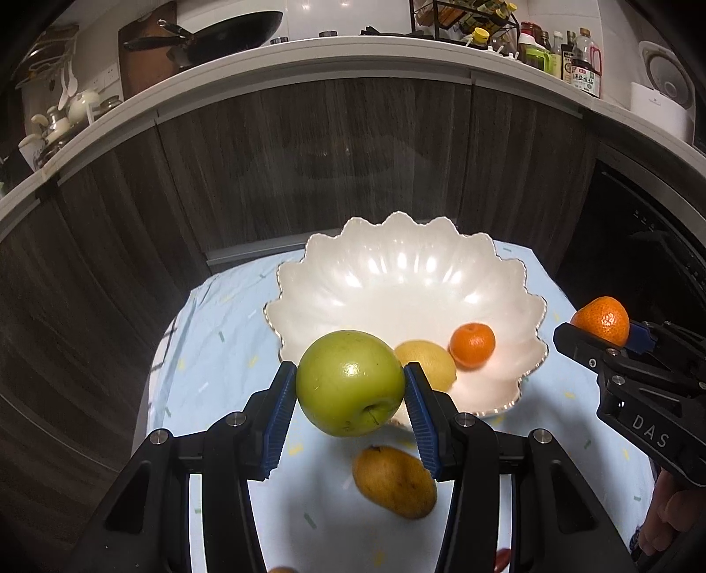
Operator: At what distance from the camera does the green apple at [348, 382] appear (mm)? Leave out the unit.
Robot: 95
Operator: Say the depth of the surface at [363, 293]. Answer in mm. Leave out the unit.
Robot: 335
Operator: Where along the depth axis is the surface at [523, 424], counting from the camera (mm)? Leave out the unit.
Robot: 202
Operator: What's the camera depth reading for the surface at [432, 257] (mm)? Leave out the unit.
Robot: 343
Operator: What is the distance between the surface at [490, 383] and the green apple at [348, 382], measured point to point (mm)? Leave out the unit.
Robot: 189
